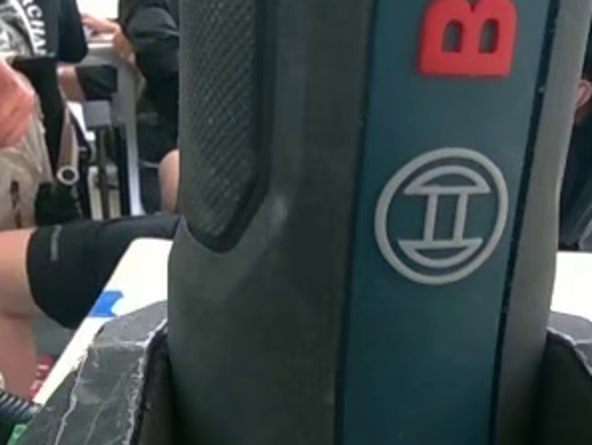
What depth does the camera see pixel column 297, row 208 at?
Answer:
Looks like 6.2 centimeters.
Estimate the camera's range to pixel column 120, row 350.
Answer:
Somewhere near 7.7 centimeters.
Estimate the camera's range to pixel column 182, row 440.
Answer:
Maybe 7.8 centimeters.
